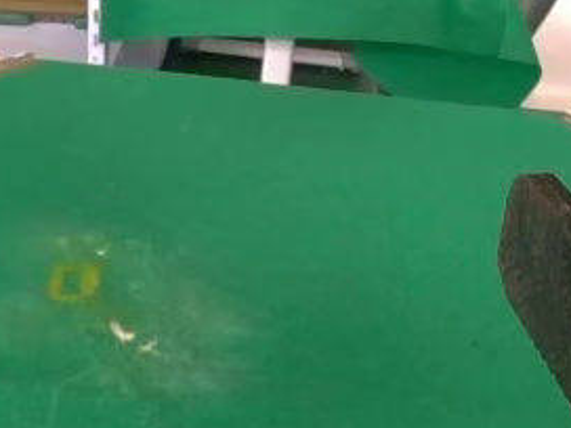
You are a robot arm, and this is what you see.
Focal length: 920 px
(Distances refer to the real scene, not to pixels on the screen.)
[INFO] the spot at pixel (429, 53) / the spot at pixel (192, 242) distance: 800 mm.
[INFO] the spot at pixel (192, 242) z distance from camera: 635 mm.
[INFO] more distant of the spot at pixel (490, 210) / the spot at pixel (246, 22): The spot at pixel (246, 22).
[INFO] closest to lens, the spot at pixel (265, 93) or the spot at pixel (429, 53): The spot at pixel (265, 93).
